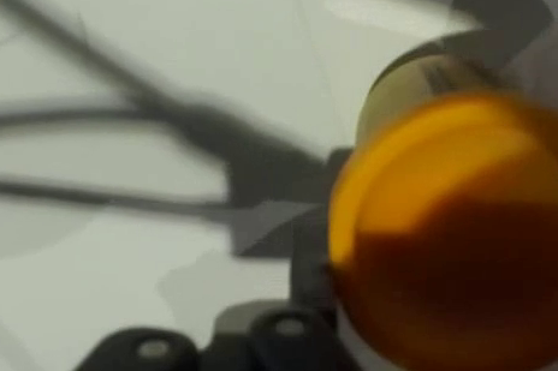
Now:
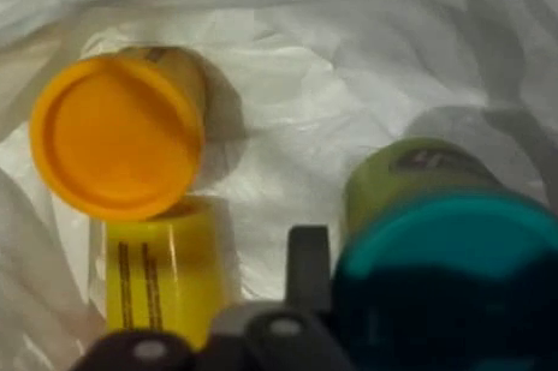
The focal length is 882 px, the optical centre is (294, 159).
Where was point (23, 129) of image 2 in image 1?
hidden
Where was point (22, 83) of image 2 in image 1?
hidden
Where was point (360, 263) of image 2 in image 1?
moved
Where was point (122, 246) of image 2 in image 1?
out of view
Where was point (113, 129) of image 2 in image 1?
out of view
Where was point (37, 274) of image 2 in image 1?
out of view
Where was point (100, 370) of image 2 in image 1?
on the gripper
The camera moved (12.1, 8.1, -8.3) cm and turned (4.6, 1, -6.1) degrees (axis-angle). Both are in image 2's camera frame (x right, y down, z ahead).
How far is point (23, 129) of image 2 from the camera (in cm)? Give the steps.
Same point in image 1: hidden, so can't triangulate
Depth by eye ≈ 29.6 cm
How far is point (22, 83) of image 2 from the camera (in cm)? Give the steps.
Same point in image 1: hidden, so can't triangulate
Depth by eye ≈ 26.8 cm
